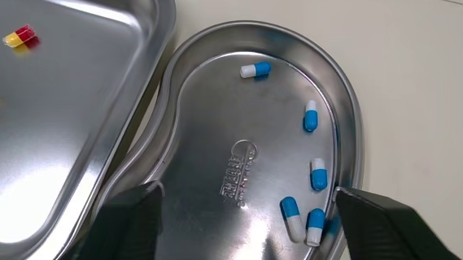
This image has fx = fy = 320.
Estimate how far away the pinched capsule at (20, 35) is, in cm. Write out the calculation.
True size: about 1.9 cm
Edges: (6, 44), (33, 29)
Size in pixels = sqrt((33 - 6)^2 + (44 - 29)^2) = 31 px
Distance = focal length * true size / size in pixels = 320 * 1.9 / 31 = 19.6 cm
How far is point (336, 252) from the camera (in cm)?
14.5
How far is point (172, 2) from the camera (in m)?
0.190
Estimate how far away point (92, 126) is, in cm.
18.5
